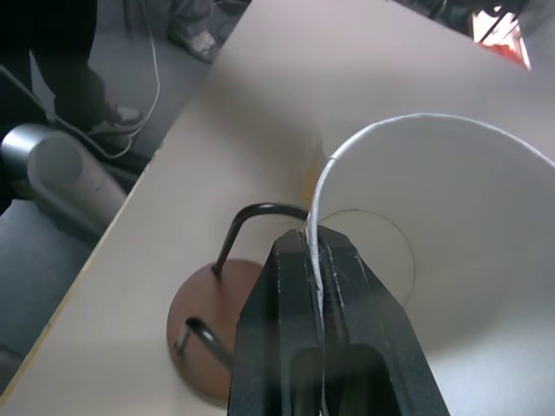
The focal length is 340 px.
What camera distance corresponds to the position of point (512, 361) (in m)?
0.10

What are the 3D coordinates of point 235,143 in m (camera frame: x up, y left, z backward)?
(0.069, 0.040, -0.364)

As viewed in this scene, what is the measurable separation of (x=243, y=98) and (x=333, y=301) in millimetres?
368

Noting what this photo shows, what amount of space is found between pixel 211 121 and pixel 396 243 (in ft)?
0.91

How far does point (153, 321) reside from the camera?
10.17 inches

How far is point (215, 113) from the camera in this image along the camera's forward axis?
1.232 ft

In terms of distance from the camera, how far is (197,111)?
1.211 ft

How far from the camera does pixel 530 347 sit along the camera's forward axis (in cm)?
10.2

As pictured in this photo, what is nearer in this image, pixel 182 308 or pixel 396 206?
pixel 396 206

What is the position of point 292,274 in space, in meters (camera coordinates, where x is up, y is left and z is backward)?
(-0.013, -0.004, -0.067)

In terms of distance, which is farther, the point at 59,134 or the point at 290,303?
the point at 59,134

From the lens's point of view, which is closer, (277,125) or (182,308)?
(182,308)

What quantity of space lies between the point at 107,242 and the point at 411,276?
0.23 m

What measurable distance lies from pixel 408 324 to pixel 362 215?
7.7 centimetres

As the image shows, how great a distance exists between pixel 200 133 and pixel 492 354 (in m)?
0.32

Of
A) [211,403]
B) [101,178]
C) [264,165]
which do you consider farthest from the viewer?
[101,178]

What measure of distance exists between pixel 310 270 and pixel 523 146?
0.07 meters

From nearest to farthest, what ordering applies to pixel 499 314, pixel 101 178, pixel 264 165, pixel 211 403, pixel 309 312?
pixel 309 312
pixel 499 314
pixel 211 403
pixel 264 165
pixel 101 178

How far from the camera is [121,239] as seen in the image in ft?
0.93

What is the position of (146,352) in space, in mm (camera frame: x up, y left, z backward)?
(-104, 91, -247)

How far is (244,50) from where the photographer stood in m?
0.44

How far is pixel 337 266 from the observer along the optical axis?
69mm

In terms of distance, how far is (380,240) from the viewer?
140 millimetres
